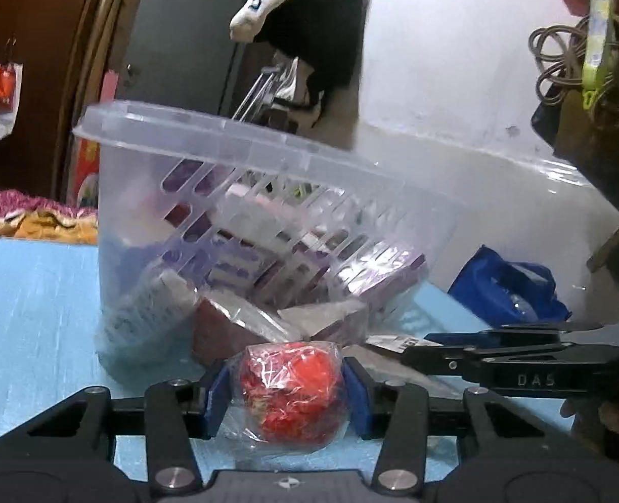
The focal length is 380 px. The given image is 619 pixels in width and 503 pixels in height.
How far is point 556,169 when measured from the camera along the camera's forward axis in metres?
0.678

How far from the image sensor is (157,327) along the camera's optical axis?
176 millimetres

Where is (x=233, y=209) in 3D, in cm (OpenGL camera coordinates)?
(-4.1, 2.3, -20.0)

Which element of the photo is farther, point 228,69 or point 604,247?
point 228,69

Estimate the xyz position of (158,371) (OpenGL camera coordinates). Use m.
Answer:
(-0.083, -0.066, -0.189)

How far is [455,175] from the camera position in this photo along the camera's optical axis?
3.001 feet

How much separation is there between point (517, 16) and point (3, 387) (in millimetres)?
1138

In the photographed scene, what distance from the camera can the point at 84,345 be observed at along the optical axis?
18.3 cm

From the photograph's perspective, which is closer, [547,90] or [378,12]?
[547,90]

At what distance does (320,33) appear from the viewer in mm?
1152

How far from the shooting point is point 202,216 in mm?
194

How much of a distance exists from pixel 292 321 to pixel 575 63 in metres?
0.612

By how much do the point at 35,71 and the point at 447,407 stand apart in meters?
2.333

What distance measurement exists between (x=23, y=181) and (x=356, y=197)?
7.393 feet

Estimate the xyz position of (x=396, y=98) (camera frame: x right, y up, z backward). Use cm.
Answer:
(27.8, 48.4, -110.2)

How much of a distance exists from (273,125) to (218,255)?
1.562 meters

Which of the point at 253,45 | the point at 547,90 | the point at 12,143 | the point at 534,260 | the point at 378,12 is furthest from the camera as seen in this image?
the point at 253,45

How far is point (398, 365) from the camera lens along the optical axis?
0.696 feet

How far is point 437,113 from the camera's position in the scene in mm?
968

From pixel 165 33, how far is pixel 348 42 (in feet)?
4.989

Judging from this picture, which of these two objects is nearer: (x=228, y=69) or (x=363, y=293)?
(x=363, y=293)

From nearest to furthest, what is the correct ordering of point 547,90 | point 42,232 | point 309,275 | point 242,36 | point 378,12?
point 309,275 < point 547,90 < point 42,232 < point 242,36 < point 378,12

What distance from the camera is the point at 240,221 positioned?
20.6 centimetres
